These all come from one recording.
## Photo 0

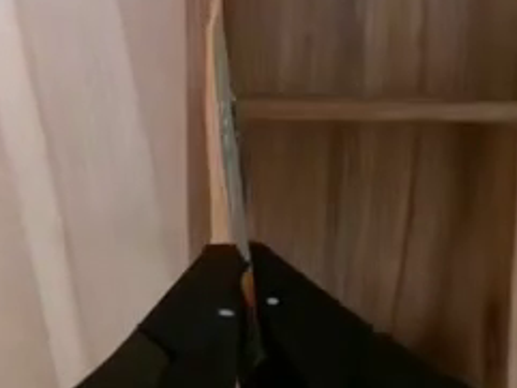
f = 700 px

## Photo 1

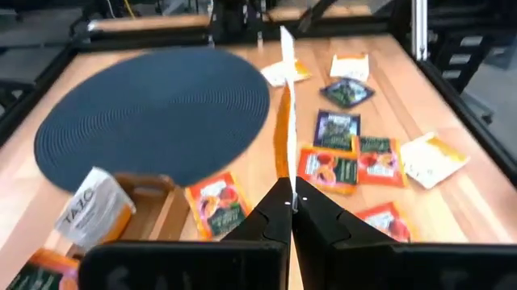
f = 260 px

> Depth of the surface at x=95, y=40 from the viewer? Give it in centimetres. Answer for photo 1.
Roughly 61.1 cm
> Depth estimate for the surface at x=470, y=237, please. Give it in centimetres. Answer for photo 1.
Roughly 27.9 cm
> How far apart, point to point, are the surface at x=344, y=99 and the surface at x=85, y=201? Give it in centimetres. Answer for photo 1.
Roughly 38.3 cm
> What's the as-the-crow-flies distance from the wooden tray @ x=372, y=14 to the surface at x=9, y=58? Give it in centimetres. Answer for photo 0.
Roughly 10.9 cm
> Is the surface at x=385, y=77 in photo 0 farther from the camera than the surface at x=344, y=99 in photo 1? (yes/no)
No
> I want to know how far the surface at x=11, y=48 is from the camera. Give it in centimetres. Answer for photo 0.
Roughly 20.6 cm
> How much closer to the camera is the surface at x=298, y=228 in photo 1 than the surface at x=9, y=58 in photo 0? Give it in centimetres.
12.7 cm
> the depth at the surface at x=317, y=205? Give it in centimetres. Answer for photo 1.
Roughly 7.9 cm
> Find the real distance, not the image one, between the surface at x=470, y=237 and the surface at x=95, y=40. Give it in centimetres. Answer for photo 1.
Roughly 78.3 cm
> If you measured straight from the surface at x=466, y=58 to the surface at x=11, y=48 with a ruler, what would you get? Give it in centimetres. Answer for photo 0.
Roughly 13.3 cm
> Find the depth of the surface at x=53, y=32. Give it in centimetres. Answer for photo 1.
Roughly 290.8 cm
